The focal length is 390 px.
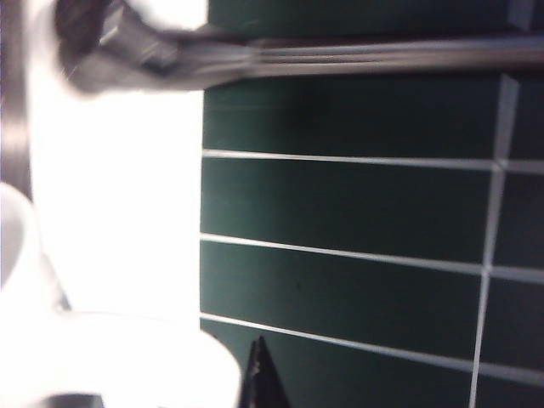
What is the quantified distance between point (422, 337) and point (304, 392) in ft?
0.379

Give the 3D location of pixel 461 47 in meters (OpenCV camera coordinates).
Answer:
(0.094, -0.079, 0.198)

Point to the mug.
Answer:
(111,358)

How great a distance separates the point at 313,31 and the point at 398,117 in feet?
0.296

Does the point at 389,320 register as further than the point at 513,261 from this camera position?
Yes

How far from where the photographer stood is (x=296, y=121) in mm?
324

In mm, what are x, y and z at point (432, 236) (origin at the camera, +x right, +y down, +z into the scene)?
(118, 26, 294)

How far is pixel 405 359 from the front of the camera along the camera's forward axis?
1.017 ft

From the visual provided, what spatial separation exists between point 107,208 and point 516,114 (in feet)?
1.053

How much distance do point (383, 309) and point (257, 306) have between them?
0.110 m

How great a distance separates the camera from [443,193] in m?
0.289

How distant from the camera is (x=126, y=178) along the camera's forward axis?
0.346 metres

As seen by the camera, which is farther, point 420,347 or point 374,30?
point 420,347

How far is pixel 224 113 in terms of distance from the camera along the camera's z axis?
1.135ft

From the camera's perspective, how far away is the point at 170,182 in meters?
0.355

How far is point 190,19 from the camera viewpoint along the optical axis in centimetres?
31.4

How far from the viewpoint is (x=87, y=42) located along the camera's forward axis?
201 millimetres

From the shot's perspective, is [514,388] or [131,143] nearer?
[514,388]
